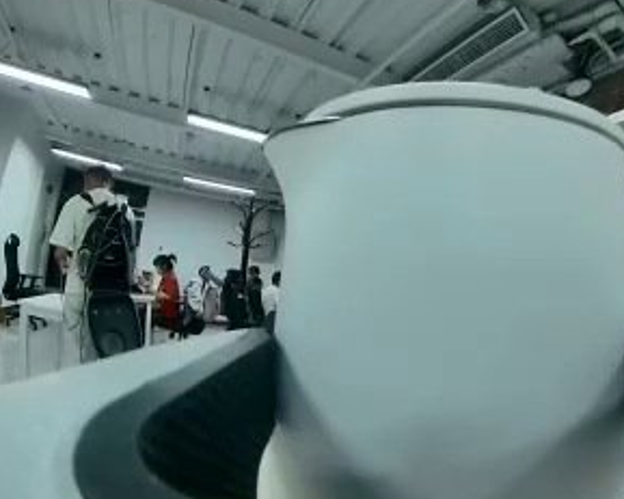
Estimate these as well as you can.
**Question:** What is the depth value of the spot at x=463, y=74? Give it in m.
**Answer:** 1.946 m.

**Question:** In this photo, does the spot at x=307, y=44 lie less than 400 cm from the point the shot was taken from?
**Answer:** Yes.

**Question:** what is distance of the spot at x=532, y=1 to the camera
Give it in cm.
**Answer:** 131.8 cm.

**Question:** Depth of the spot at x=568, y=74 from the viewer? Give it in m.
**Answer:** 1.518 m.

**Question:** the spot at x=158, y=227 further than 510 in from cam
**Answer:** No.

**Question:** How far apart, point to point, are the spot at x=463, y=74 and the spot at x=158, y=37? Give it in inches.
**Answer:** 102.7 in.

